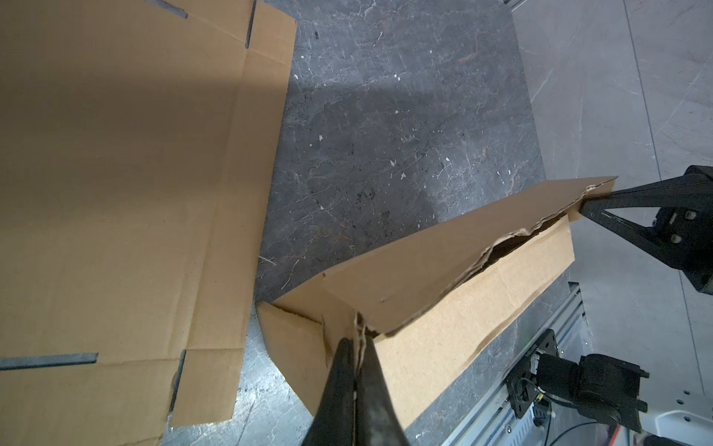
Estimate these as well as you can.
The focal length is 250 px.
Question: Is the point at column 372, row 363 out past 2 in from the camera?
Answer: Yep.

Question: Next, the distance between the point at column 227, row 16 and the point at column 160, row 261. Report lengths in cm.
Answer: 22.8 cm.

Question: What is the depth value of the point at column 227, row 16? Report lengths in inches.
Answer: 9.9 in.

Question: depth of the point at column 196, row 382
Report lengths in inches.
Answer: 8.0 in.

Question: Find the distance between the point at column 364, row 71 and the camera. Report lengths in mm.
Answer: 344 mm.

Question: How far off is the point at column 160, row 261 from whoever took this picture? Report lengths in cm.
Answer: 20.3 cm.

